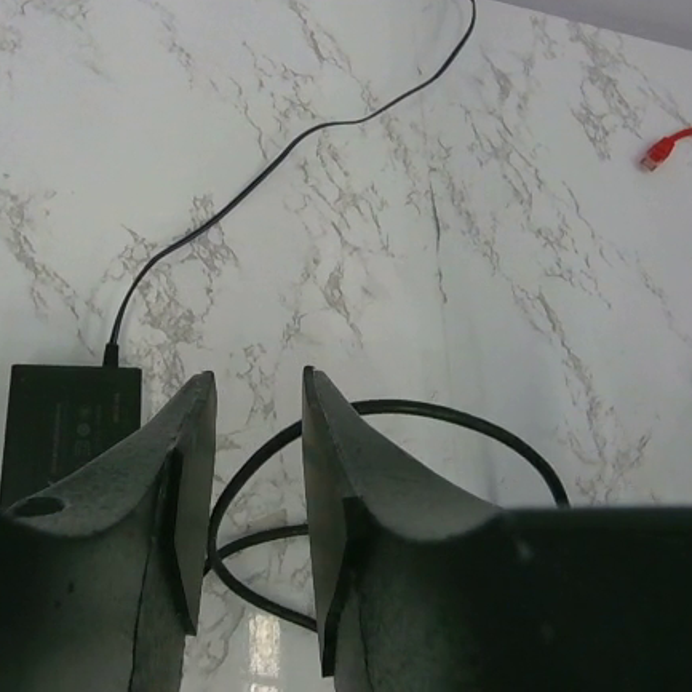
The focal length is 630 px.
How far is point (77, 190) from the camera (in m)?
0.352
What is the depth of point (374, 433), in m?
0.107
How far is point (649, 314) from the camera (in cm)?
43.1
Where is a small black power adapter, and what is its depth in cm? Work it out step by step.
Position in the image: (71, 422)
Edges: (5, 437), (140, 415)
Apparent span = sqrt((140 - 5)^2 + (437 - 415)^2) = 137 px
True span: about 5.7 cm
Depth = focal length * true span / apparent span = 630 * 5.7 / 137 = 26.2 cm
